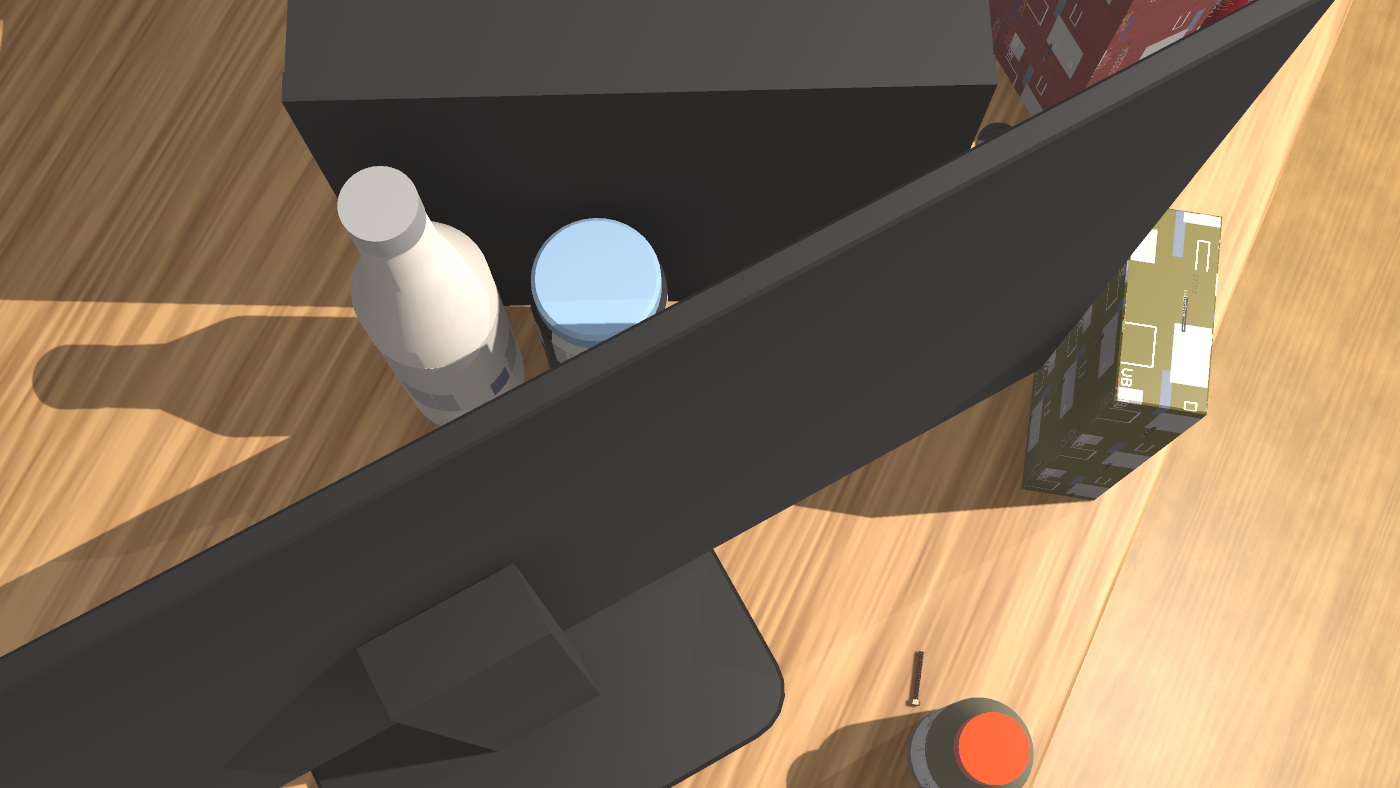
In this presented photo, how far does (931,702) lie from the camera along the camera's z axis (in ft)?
2.442

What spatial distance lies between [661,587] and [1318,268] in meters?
1.283

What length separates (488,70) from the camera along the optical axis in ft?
1.856

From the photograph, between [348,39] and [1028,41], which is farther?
[1028,41]

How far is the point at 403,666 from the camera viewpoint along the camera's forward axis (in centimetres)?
47.1

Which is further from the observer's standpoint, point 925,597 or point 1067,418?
point 925,597

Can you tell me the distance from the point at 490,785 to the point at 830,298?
0.413 metres

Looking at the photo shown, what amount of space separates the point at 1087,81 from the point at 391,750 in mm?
467

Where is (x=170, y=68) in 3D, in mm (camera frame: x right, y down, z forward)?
(-289, -177, 831)

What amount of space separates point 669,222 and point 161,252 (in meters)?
0.293

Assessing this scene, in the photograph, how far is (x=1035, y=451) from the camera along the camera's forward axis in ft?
2.459

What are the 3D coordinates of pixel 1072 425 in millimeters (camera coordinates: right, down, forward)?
(165, 14, 673)

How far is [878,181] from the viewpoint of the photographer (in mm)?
651

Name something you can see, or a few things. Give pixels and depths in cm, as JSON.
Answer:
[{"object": "box", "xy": [1129, 365], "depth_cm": 60.6}, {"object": "bolt", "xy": [917, 680], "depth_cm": 74.4}]

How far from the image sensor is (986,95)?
57.4cm

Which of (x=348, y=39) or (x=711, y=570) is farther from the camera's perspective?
(x=711, y=570)

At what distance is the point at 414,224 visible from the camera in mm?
565

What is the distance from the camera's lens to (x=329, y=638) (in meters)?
0.447
